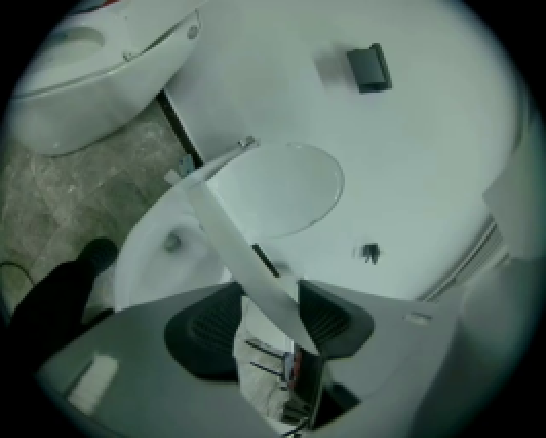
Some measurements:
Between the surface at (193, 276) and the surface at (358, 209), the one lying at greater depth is the surface at (358, 209).
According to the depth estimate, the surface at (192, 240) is 50.7 cm from the camera.
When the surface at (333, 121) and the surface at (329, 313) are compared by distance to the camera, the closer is the surface at (329, 313).
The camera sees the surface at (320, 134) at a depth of 50.9 cm.
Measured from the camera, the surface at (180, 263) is 45.5 cm away.
